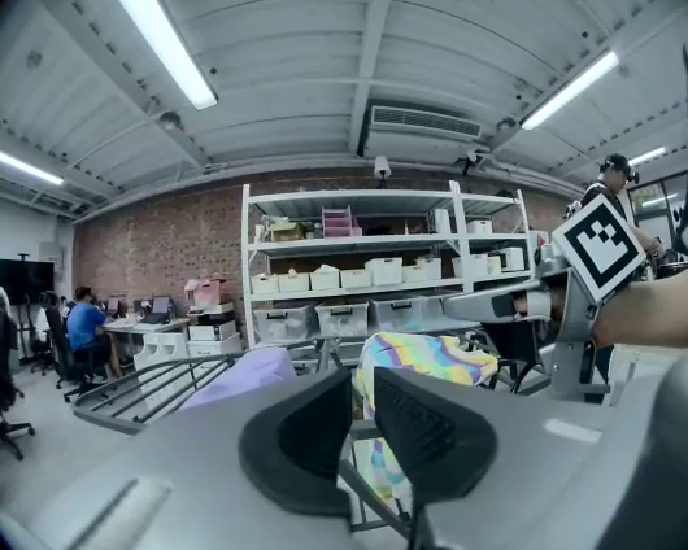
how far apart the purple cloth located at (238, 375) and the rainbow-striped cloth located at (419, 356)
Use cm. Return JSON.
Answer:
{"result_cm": 42.4}
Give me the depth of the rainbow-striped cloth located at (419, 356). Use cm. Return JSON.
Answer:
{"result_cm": 44.5}
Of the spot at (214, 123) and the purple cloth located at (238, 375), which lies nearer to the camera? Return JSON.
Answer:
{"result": "purple cloth located at (238, 375)"}
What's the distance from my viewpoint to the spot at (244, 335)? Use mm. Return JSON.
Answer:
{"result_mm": 2155}
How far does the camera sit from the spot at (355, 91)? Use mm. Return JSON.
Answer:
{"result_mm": 1465}
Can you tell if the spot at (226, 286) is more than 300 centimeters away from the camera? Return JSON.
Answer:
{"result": false}
